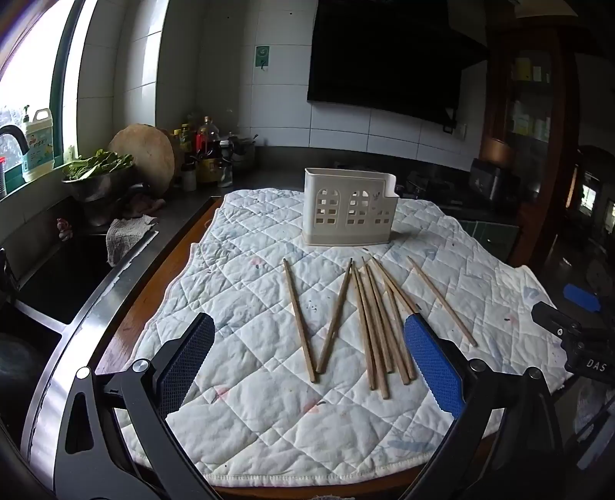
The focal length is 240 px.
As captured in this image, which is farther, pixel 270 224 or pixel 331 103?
pixel 331 103

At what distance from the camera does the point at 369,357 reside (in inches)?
9.63

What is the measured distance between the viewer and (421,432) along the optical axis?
6.36 inches

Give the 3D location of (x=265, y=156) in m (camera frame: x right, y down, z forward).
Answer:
(-0.242, -0.494, 1.192)

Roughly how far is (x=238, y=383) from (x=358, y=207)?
1.176 ft

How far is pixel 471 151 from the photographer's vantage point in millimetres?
1231

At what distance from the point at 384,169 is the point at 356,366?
1.246 m

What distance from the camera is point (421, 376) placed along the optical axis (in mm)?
223

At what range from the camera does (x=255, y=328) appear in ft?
0.920

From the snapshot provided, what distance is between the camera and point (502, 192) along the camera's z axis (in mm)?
909

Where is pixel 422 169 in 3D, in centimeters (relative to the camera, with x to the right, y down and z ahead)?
(68.5, -48.4, 127.5)

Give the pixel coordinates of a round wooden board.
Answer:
[148, 153]

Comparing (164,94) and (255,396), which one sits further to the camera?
(164,94)

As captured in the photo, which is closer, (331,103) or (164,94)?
(164,94)

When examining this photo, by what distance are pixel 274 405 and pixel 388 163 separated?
1.334 meters

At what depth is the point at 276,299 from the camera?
33.1cm

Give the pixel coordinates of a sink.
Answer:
[57, 277]

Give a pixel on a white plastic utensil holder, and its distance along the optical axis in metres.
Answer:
(348, 205), 0.436 metres

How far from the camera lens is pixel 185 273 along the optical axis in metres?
0.370

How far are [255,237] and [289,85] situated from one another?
0.999 m

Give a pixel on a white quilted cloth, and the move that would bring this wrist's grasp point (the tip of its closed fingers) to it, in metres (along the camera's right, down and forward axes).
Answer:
(250, 423), offset (-0.056, 0.129, 0.043)
